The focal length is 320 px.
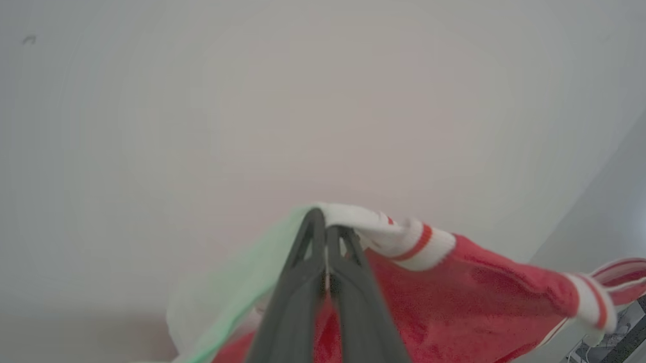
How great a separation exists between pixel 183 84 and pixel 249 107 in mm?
55

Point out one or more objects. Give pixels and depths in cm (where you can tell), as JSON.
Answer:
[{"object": "plain pale wall", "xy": [241, 105], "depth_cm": 26.8}, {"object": "garment", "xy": [484, 309]}]

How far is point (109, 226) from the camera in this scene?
0.900 ft

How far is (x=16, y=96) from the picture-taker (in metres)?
0.21

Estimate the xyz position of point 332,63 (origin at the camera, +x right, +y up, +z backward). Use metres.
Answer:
(0.008, 0.104, -0.272)

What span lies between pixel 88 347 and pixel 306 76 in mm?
344

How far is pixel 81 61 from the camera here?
220 mm

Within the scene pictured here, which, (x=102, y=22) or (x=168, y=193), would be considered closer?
(x=102, y=22)

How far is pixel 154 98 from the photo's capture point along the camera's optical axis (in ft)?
0.81

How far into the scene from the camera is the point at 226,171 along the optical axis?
0.963 feet

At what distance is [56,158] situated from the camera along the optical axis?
0.782ft

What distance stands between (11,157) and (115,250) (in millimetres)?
108

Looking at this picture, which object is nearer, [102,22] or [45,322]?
[102,22]

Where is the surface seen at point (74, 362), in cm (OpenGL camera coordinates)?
(-25.2, -18.4, -31.8)

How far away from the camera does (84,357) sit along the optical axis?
320 mm

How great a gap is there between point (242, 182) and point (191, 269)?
0.10 metres

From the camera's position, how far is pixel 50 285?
0.28 metres
